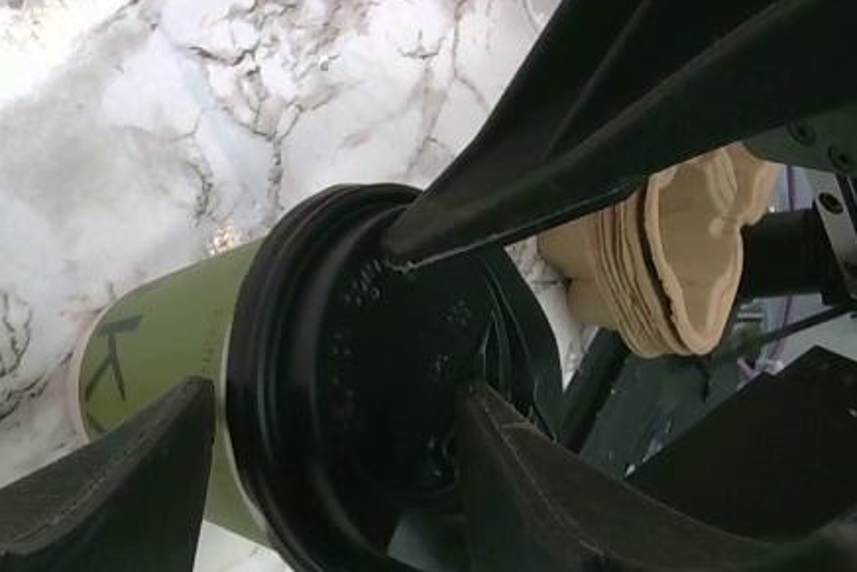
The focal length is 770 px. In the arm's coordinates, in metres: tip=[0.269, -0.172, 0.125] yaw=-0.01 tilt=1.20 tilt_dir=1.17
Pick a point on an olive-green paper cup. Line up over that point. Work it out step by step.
Olive-green paper cup: pixel (148, 366)
Spot straight below the gripper: (331, 397)
Offset right in the picture ~ -0.007 m
Offset up in the picture ~ 0.009 m
Picture right, in the arm's axes = (cos(yaw), sin(yaw)) = (cos(-0.01), sin(-0.01)) = (1.000, -0.010)
Picture up, in the arm's axes = (-sin(yaw), cos(yaw)) = (0.010, 1.000)
Move = offset right * picture right + offset up * picture up = -0.007 * (1.000, -0.010) + 0.009 * (0.010, 1.000) = (-0.007, 0.009) m
New position = tip + move = (0.269, -0.172) + (-0.007, 0.009) = (0.262, -0.163) m
Length of the move = sqrt((-0.007)**2 + 0.009**2) = 0.011 m
Lined up before moving (within 0.02 m)? 0.011 < 0.02, so yes
